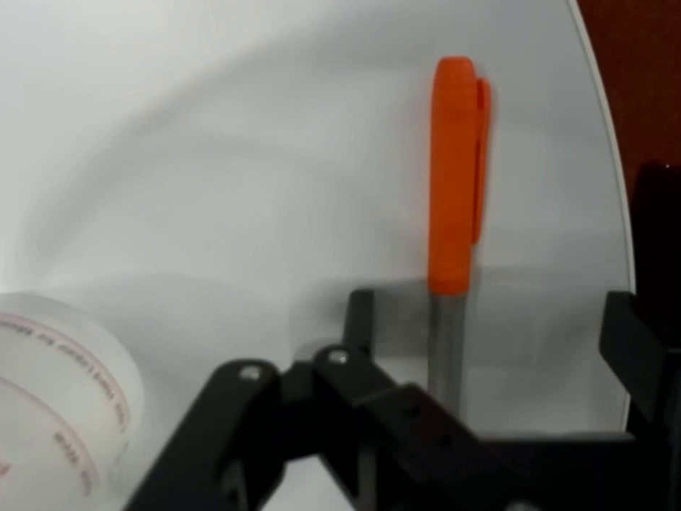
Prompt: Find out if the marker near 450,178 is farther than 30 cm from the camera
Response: No.

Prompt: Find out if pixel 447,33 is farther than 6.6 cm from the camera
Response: Yes.

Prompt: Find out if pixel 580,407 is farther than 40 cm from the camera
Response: No.

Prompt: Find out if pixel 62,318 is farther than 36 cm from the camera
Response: No.

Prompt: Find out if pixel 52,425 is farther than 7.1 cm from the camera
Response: Yes.

